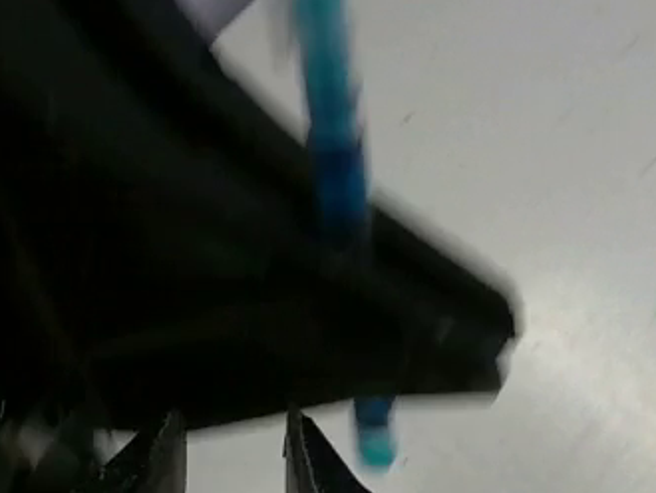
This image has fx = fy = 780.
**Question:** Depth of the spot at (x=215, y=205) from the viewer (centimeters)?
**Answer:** 13.6 cm

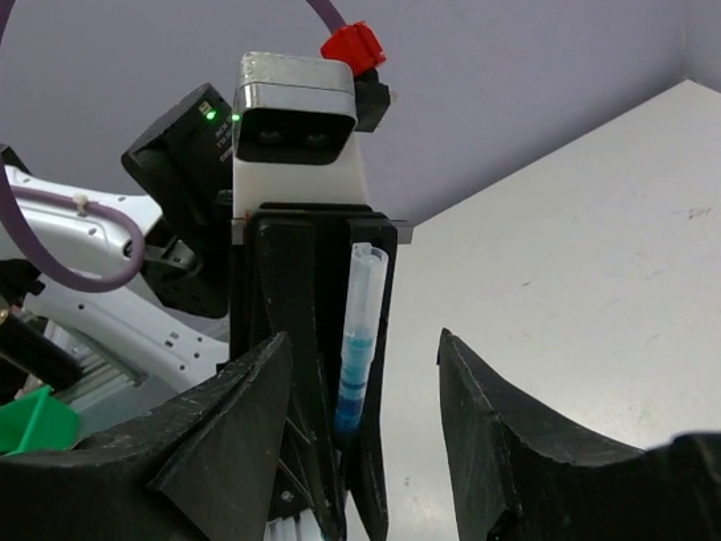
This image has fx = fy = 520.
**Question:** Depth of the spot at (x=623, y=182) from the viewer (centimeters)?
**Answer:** 69.4 cm

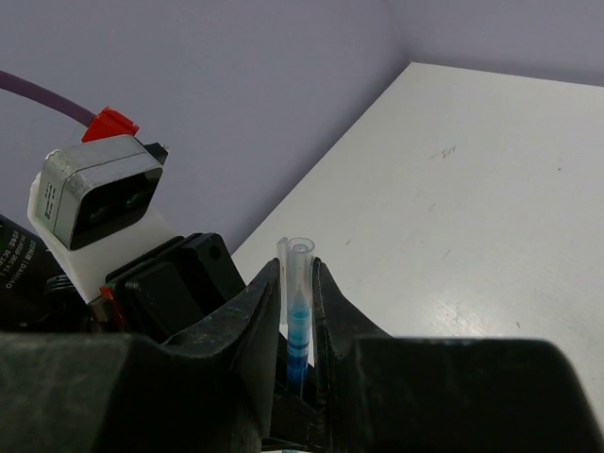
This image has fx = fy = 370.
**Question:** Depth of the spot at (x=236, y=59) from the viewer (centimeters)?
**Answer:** 64.5 cm

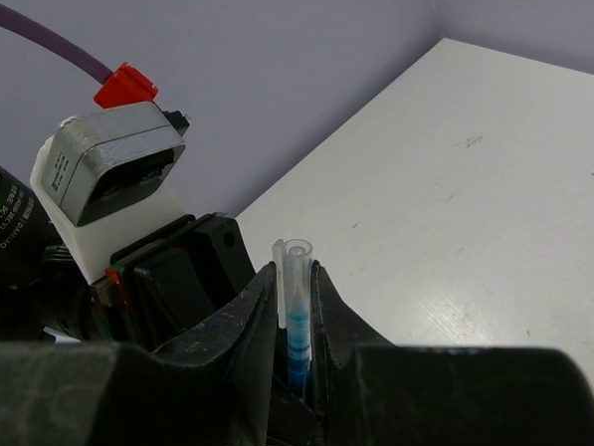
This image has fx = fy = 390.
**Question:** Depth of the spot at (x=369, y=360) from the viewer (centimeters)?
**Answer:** 3.4 cm

